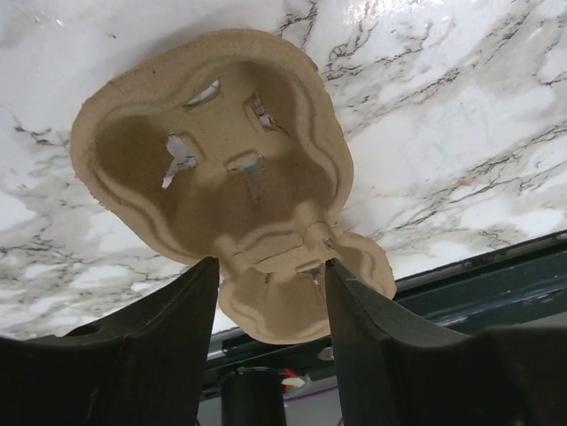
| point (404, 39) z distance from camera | 16.1 centimetres |
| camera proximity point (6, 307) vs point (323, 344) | point (6, 307) |
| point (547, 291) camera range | 34.9 centimetres |
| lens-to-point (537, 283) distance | 34.1 centimetres |
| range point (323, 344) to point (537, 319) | 24.7 centimetres |
